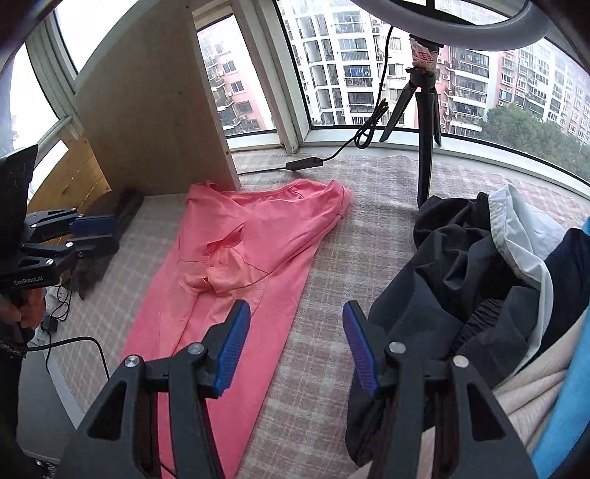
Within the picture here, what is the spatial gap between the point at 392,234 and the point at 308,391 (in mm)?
215

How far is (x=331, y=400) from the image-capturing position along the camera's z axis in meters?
0.186

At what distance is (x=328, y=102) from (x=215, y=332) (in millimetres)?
449

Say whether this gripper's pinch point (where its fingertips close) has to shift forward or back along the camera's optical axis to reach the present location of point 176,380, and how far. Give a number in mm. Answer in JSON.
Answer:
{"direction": "back", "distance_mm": 71}

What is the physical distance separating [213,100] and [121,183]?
17.54 inches

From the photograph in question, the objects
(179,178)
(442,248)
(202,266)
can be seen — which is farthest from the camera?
(179,178)

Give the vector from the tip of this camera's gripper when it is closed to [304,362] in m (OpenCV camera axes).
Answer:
(0.008, 0.086, 0.087)

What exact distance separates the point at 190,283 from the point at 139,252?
0.196 meters

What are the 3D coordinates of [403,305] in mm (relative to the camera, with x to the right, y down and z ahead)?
(97, 54, 183)

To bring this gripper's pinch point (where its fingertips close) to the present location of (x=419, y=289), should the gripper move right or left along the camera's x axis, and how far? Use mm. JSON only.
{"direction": "right", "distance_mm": 109}

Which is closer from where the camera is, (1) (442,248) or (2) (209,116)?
(1) (442,248)

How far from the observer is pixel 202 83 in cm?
26.7

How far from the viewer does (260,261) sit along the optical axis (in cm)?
29.4

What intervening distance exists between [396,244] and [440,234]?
0.069 m

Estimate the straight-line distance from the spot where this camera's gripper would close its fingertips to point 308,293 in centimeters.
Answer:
13.4

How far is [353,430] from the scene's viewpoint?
14.4 centimetres

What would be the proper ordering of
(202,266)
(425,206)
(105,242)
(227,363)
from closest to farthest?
(227,363) < (105,242) < (425,206) < (202,266)

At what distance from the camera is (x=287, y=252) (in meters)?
0.294

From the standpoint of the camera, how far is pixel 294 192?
36.1cm

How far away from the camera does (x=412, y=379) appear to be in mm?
61

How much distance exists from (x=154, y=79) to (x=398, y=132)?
18.71 inches

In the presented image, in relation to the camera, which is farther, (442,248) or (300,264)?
(300,264)

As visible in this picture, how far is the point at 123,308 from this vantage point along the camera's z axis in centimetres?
31.6

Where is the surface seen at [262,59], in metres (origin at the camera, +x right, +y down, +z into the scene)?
(-0.055, -0.313, 0.282)

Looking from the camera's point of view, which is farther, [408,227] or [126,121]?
[126,121]

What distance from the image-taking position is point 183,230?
359 millimetres

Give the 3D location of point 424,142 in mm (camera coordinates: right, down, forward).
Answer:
(166, -134, 237)
